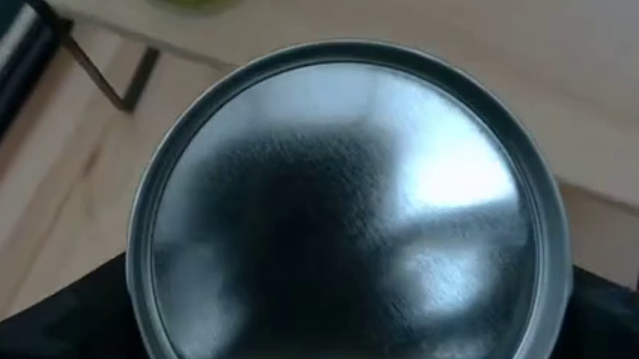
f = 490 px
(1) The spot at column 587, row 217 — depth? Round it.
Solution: Around 37 centimeters.
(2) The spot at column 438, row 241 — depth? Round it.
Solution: Around 8 centimeters.
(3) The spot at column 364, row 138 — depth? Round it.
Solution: Around 9 centimeters.
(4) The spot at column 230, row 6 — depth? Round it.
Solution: Around 22 centimeters.
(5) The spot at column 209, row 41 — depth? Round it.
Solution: Around 22 centimeters.
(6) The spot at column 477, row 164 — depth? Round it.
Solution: Around 8 centimeters.
